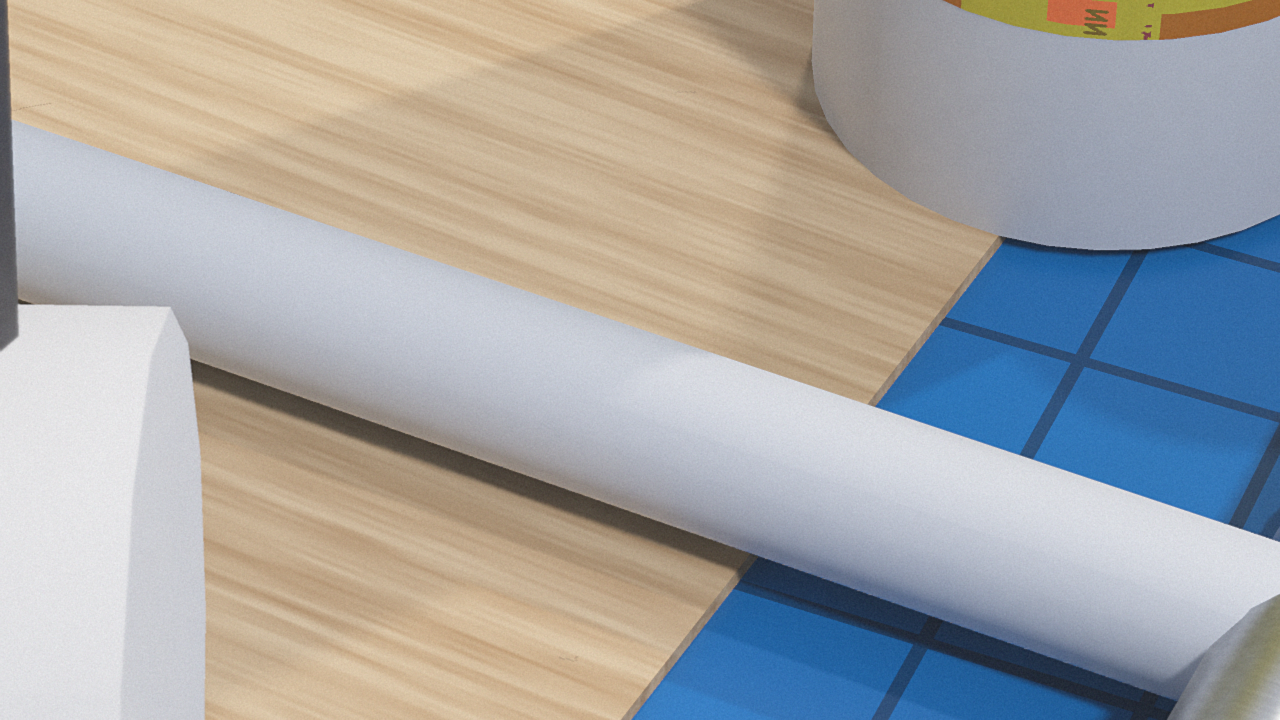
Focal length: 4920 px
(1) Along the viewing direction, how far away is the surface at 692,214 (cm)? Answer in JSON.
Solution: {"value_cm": 74.8}
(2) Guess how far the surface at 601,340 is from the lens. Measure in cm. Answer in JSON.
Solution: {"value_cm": 68.8}
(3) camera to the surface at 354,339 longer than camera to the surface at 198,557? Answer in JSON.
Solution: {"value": true}
